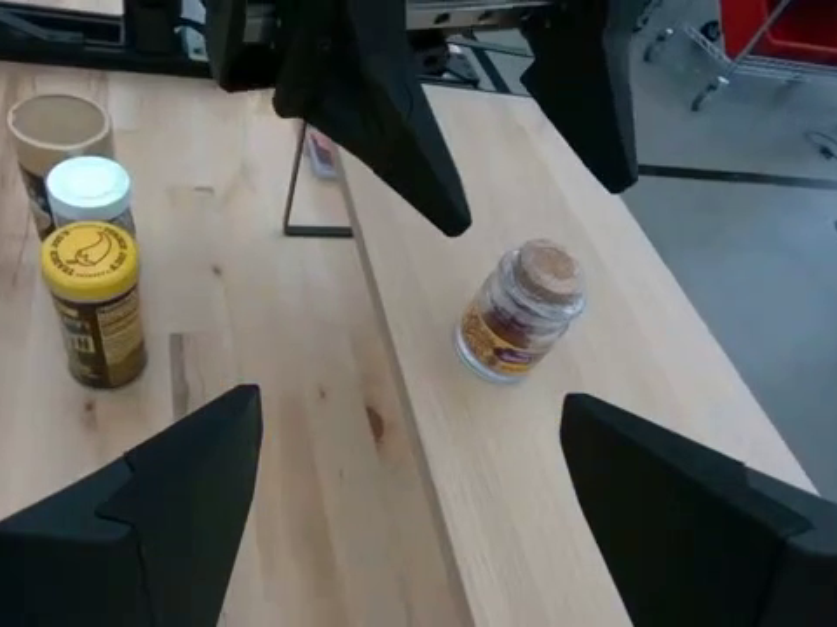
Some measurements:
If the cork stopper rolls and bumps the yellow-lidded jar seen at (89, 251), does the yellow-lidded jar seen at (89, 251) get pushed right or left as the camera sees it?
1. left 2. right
1
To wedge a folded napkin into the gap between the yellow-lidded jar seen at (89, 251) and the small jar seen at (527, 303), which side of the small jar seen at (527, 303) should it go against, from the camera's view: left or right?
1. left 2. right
1
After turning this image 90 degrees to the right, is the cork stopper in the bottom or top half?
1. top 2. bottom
2
